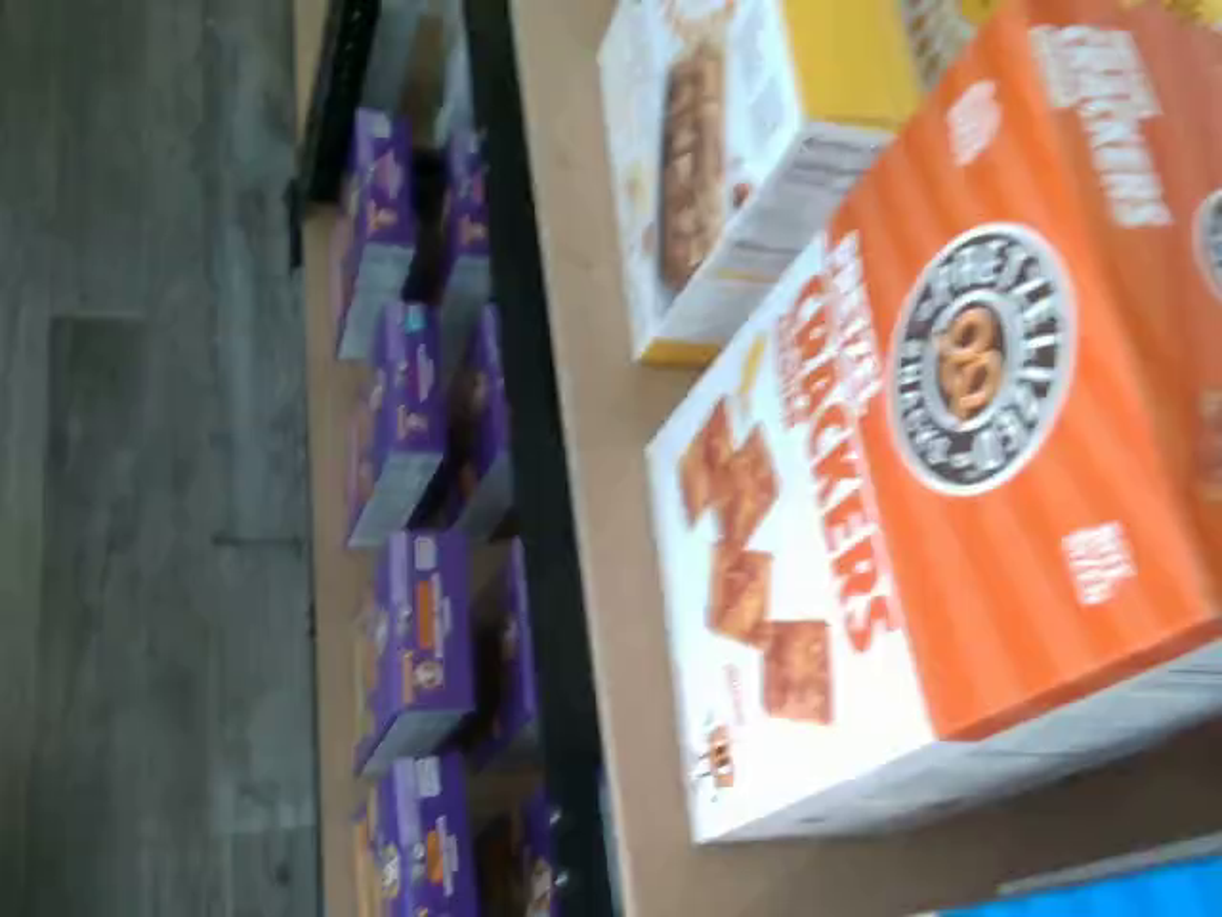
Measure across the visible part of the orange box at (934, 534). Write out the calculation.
Actual size ≈ 18.9 cm
Edge pixels: (934, 90), (934, 810)
Apparent size = 810 - 90 = 720 px
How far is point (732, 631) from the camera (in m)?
0.339
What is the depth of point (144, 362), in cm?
113.9
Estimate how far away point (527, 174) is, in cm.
50.0
